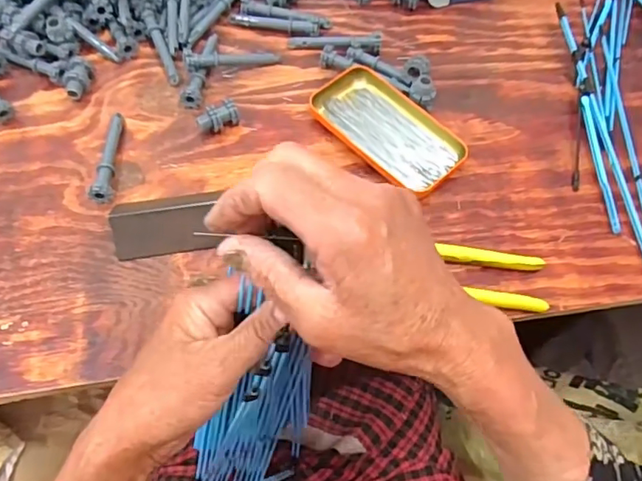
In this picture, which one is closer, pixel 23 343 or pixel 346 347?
pixel 346 347

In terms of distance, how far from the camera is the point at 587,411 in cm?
76.9

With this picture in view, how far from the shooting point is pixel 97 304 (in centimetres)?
42.3

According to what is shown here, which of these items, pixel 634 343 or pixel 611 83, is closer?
pixel 611 83

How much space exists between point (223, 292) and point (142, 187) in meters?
0.21

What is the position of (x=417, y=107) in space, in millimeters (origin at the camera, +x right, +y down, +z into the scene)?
(93, -128, 519)

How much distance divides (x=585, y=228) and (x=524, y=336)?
0.63 meters

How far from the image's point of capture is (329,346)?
0.806 ft

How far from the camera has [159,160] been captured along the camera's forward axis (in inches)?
19.40

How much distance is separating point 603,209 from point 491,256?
0.13m

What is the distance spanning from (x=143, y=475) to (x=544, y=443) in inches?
8.29

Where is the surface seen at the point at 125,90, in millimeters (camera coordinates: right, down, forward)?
(-195, -150, 538)

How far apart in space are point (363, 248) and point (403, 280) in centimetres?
2.4

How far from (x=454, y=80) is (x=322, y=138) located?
0.16m

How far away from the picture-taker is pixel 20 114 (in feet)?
1.67

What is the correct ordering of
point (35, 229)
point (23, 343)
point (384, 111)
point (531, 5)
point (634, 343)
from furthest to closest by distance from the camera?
point (634, 343), point (531, 5), point (384, 111), point (35, 229), point (23, 343)

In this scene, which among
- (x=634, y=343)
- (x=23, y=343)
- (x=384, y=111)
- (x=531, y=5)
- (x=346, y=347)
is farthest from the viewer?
(x=634, y=343)

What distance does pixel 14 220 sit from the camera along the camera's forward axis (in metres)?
0.46

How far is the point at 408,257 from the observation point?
0.802 ft

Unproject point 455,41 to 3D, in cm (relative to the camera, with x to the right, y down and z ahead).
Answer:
(14.6, -21.6, 58.5)

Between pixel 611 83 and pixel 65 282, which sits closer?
pixel 65 282

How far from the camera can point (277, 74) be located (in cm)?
55.1

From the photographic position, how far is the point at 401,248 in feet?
0.80
